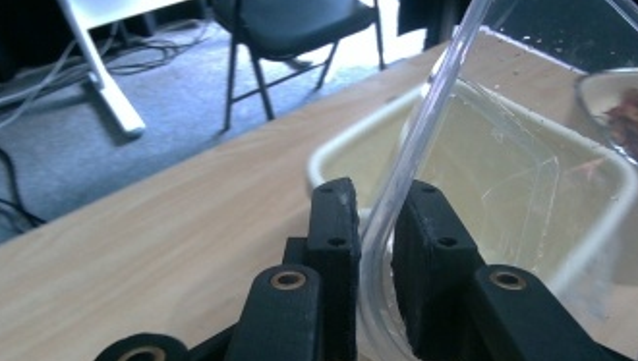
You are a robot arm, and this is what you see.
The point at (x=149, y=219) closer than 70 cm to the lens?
Yes.
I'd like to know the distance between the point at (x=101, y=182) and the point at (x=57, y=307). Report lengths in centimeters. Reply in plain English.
Measured in 3D, the distance from the point at (x=101, y=182) to the point at (x=57, y=307) is 110.7 cm.
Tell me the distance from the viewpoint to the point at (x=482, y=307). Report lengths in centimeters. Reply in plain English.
The point at (x=482, y=307) has a depth from the camera of 6.7 cm.
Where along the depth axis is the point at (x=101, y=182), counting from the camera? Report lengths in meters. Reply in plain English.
The z-distance from the camera to the point at (x=101, y=182) is 1.364 m.
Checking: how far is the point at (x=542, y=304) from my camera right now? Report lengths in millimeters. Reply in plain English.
The estimated depth of the point at (x=542, y=304) from the camera is 64 mm.
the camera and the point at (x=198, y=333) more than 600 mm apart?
No.
